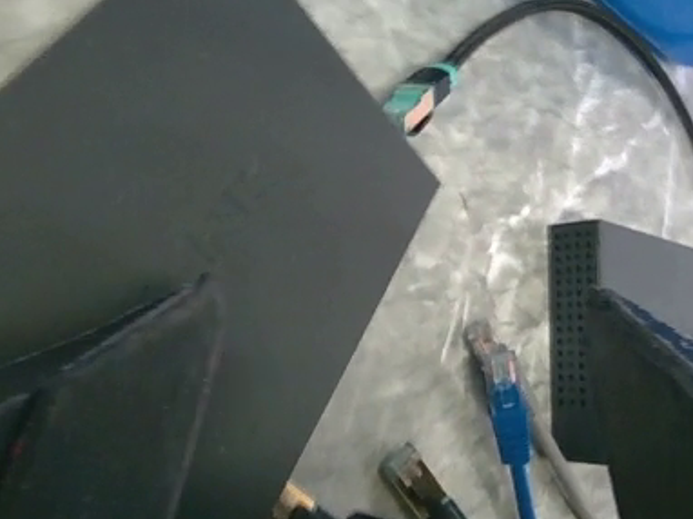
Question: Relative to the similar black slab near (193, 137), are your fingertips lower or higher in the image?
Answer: The fingertips are lower in the image.

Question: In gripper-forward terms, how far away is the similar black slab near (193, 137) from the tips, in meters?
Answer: About 0.028 m.

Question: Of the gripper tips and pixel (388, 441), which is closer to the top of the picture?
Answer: The gripper tips are closer to the top edge than pixel (388, 441).

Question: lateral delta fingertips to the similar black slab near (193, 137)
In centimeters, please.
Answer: From here, 4.5 cm to the left.

